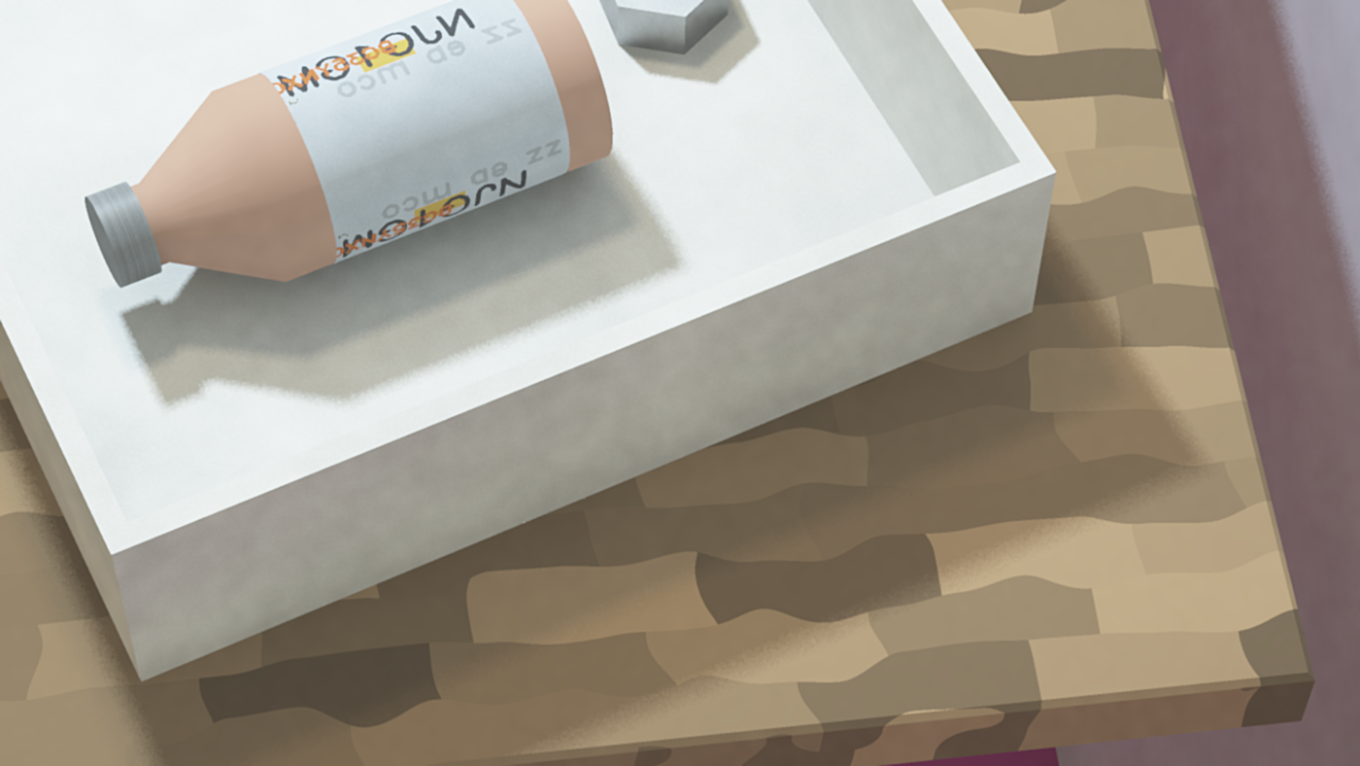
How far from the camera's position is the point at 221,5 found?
1202 mm

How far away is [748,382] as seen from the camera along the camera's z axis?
1.097 meters

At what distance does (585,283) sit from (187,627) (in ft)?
0.577

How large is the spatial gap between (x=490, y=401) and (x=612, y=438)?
0.200 feet

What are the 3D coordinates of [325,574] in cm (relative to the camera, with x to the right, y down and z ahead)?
(-10.4, 5.6, 107.0)

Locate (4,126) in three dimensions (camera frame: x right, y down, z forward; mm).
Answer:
(-218, -83, 1174)

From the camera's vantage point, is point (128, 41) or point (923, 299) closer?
point (923, 299)

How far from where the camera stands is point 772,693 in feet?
3.515

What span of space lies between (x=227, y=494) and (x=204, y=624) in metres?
0.059

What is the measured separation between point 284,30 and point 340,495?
21.9cm

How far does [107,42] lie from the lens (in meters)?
1.193

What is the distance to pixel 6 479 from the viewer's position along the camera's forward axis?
1.107 m

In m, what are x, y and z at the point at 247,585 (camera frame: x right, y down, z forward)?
(-0.125, 0.059, 1.055)

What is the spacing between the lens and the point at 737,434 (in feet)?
3.672

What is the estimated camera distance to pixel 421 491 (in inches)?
41.65

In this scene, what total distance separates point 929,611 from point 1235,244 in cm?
47.2

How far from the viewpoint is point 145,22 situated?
119.8 centimetres

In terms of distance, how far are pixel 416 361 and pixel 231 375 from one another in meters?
0.057

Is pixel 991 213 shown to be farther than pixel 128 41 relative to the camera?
No

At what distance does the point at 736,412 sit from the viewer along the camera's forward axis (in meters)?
1.108
